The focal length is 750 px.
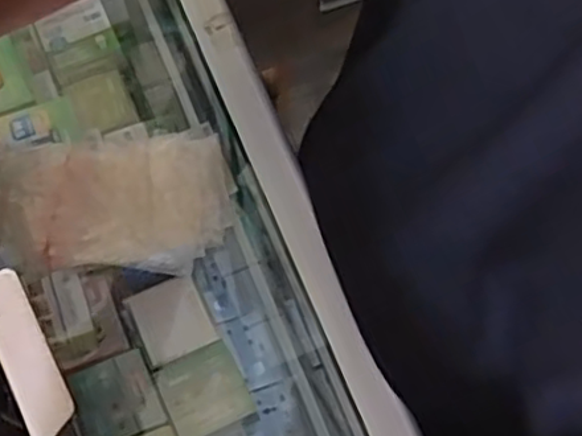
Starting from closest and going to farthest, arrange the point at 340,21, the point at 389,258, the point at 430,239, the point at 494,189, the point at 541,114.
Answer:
1. the point at 541,114
2. the point at 494,189
3. the point at 430,239
4. the point at 389,258
5. the point at 340,21

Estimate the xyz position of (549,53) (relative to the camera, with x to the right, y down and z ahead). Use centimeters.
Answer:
(8.4, -5.4, 24.9)

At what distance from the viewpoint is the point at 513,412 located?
0.359 metres

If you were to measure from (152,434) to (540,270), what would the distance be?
0.360m

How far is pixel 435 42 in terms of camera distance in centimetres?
30.4

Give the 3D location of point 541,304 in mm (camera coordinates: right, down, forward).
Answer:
(93, 32, 278)

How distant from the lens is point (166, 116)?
0.625 metres

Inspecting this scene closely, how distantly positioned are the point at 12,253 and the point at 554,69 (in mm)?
322

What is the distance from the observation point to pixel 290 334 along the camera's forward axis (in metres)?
0.900

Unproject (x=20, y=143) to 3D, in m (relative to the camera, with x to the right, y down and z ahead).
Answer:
(-0.200, -0.055, 0.548)

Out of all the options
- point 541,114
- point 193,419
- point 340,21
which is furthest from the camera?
point 340,21

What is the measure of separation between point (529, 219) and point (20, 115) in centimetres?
40.6

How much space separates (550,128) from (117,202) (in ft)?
0.886

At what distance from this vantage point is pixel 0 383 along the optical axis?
369 mm

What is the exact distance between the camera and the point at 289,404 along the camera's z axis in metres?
0.863

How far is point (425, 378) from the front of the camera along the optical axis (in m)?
0.412

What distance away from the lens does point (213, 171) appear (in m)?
0.460

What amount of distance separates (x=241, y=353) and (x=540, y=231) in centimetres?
64.8

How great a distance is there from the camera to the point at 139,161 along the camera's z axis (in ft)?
1.486

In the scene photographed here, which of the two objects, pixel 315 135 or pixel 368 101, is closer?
pixel 368 101

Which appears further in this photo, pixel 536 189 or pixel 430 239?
pixel 430 239

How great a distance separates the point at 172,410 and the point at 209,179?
0.627ft

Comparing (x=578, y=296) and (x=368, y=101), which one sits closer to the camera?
(x=578, y=296)
